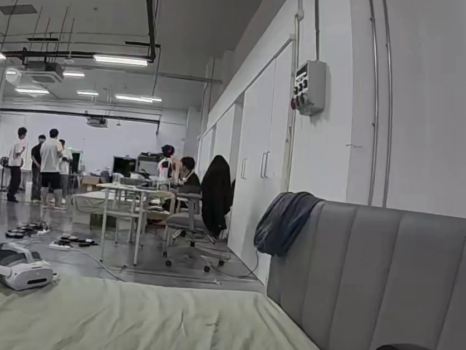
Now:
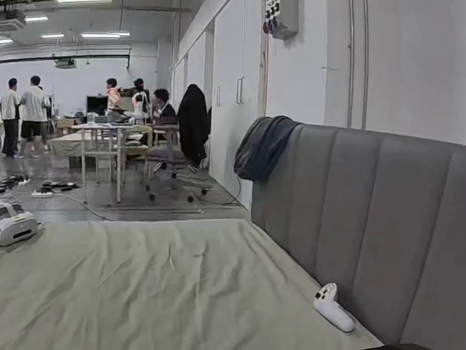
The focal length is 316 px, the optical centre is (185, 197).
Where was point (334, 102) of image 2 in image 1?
[356, 180]
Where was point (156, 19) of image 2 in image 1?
[188, 88]
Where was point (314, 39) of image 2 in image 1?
[340, 116]
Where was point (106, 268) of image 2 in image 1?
[117, 326]
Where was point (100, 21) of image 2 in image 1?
[134, 84]
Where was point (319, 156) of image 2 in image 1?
[338, 234]
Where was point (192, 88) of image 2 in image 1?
[218, 159]
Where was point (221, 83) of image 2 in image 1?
[247, 156]
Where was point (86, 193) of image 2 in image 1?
[103, 251]
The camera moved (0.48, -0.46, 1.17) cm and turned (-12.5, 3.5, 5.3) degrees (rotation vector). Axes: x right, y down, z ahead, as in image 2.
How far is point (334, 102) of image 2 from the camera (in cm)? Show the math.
Same point in image 1: (356, 180)
Lens distortion: too large to triangulate
Depth ~ 172.8 cm
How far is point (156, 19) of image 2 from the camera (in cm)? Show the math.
Same point in image 1: (188, 88)
Lens distortion: too large to triangulate
Depth ~ 576.6 cm
